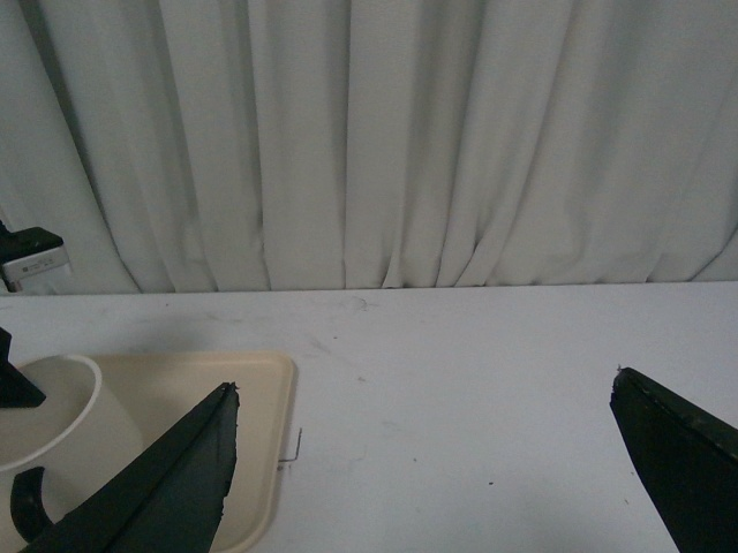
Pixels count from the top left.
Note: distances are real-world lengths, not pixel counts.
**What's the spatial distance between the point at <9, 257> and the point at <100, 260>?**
They're about 323 millimetres apart.

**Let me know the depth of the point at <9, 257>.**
It's roughly 279 millimetres from the lens.

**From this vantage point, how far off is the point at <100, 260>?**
Estimated at 579 millimetres.

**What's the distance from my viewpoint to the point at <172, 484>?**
72 millimetres from the camera.

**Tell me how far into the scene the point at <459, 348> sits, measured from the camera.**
524 millimetres, roughly.

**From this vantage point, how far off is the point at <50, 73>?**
Estimated at 464 millimetres.

